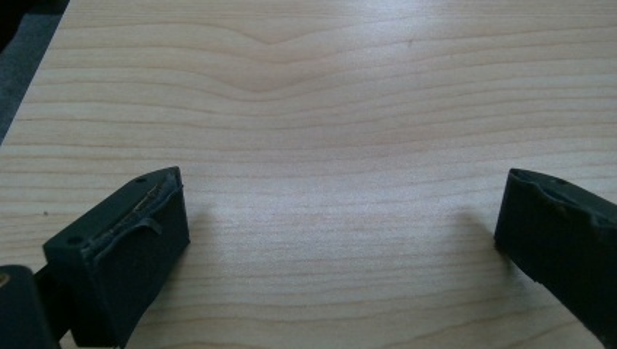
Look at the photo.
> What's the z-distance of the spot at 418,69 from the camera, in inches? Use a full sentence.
Seen from the camera, the spot at 418,69 lies at a depth of 4.9in.
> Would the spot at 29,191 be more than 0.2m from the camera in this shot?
nope
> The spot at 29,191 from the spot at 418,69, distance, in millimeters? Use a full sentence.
Measured point to point, the spot at 29,191 and the spot at 418,69 are 146mm apart.
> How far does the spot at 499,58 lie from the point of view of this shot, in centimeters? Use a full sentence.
Measured from the camera, the spot at 499,58 is 12.5cm away.
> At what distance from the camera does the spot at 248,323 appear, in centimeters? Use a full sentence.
The z-distance from the camera to the spot at 248,323 is 8.9cm.
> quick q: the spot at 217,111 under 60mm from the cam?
nope
